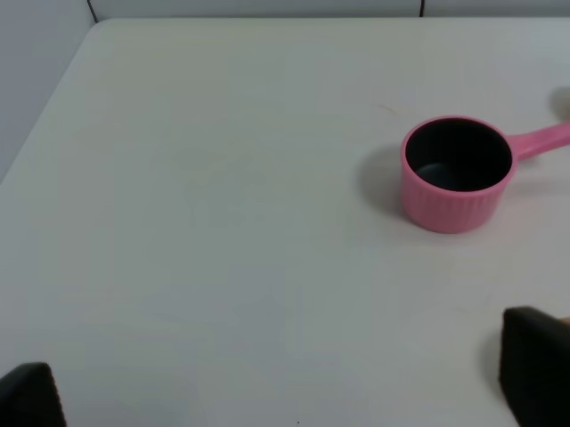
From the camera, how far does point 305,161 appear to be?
51.5 cm

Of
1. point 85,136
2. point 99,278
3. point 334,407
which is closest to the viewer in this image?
point 334,407

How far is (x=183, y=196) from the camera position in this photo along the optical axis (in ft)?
1.625

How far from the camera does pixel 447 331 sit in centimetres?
39.4

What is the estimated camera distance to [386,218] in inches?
18.28

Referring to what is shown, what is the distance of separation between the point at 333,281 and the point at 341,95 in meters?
0.234

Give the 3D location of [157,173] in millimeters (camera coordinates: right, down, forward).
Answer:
(-121, -35, 516)

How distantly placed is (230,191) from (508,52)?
35.7 cm

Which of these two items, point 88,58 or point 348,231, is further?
point 88,58

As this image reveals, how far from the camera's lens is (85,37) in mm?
675

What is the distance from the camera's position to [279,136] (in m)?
0.540

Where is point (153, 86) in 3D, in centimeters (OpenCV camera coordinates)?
(-14.5, -13.8, 60.7)

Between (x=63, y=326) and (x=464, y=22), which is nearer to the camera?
(x=63, y=326)

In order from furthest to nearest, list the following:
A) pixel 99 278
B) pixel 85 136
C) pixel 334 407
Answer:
pixel 85 136 → pixel 99 278 → pixel 334 407

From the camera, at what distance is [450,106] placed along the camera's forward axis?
55.4cm

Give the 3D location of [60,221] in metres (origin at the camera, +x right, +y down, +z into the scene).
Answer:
(-0.198, 0.009, 0.484)

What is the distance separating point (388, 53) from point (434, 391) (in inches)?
15.49

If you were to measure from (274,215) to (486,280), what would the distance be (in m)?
0.179

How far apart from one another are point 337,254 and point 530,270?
14.9 centimetres

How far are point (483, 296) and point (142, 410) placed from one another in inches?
10.20

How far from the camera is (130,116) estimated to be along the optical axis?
1.888ft

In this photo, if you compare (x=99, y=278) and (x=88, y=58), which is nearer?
(x=99, y=278)

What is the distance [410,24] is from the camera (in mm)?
655
